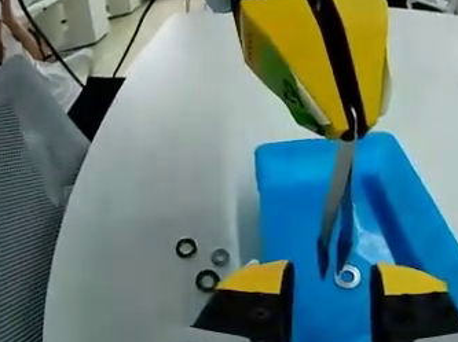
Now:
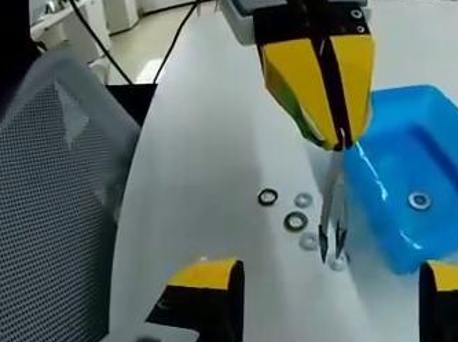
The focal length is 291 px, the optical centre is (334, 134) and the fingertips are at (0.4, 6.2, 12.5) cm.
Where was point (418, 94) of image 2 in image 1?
[373, 142]
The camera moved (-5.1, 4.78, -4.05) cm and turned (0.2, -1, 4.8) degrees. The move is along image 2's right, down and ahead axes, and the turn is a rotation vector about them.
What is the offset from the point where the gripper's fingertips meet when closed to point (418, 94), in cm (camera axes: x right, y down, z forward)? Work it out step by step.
Same point in image 1: (373, 142)
Lens distortion: small
With the camera's turn undone = (373, 142) rotated by (-0.2, 1, -4.8) degrees = (379, 140)
Shift in y = 140 - 94 = 46 px
Pixels from centre = 140 - 134 = 6 px
Depth = (focal length * move down - pixels from centre * move ahead) / shift = (291 * 4.78 - 6 * (-4.05)) / 46 = (1390.98 - (-24.3)) / 46 = 1415.28 / 46 = 30.8 cm
Right of the camera ≈ 9.2 cm
Down from the camera ≈ -4.4 cm
Offset = (right, down, depth) - fingertips = (9.2, -4.4, 30.8) - (0.4, 6.2, 12.5) = (8.8, -10.6, 18.3) cm
Would closing now pinch that exact spot? no
